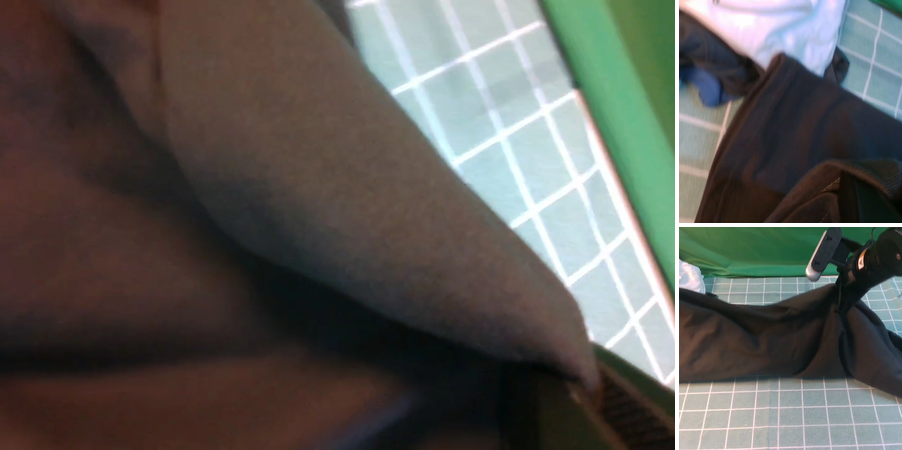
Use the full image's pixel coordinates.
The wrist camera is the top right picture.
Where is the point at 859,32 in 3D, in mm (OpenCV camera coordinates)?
(75, -87, 321)

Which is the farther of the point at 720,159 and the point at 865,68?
the point at 865,68

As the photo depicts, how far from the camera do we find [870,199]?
0.093 metres

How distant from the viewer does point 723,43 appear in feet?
0.603

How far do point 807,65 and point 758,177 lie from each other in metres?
0.108

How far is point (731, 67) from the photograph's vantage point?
0.202 meters

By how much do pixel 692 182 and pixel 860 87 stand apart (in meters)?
0.201

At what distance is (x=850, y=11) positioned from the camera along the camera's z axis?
0.317 meters

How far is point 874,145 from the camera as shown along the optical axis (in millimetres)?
308

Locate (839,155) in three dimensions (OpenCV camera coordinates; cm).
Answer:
(4.9, 4.4, 28.7)

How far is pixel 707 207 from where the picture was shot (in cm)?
22.8

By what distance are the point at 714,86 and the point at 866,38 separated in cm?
19.0

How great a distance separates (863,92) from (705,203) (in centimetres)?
20.1

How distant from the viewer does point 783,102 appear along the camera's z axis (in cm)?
25.7

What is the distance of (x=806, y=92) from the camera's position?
0.883 ft

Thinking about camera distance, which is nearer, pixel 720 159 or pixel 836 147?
pixel 720 159

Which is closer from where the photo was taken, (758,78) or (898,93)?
(758,78)
